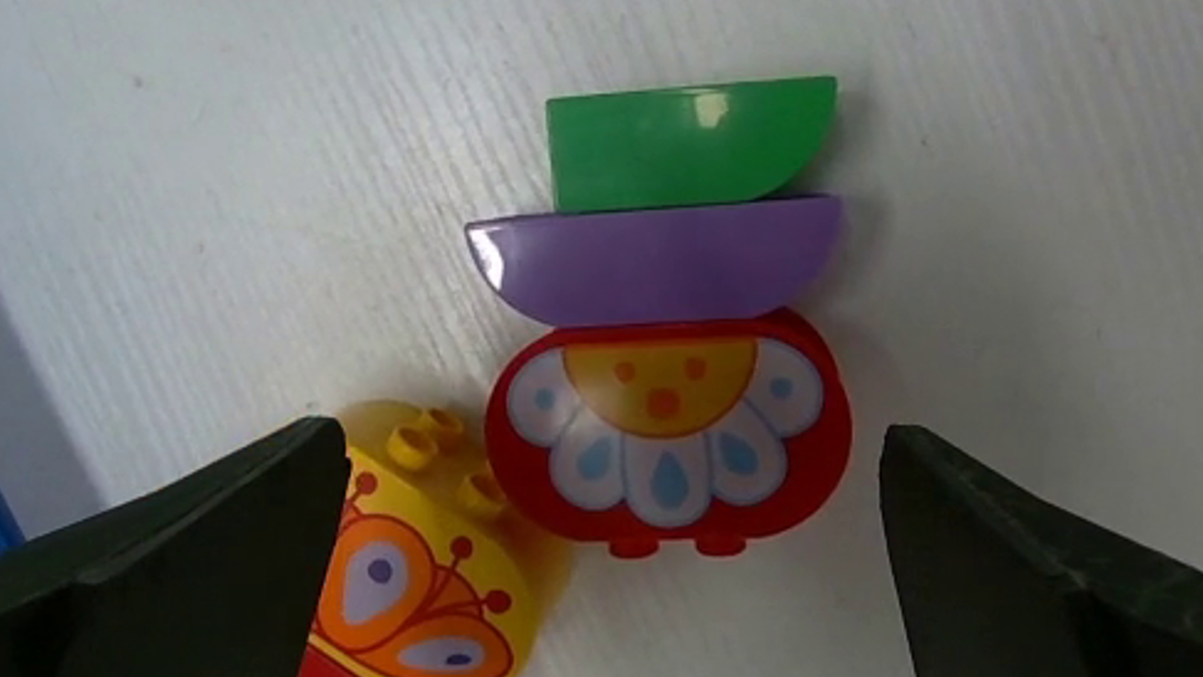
Any idea how wide the green block @ (692, 144) is?
1.9 centimeters.
How broad is the purple block @ (707, 260)?
1.9 centimeters.
Could you tell me how long the green block @ (692, 144) is in the real world?
4.5 centimeters.
Estimate how far the green block @ (692, 144) lies from the purple block @ (707, 260) in the physical scene.
1.9 centimeters.
What's the end-to-end length of the purple block @ (707, 260)?
5.9 centimeters.
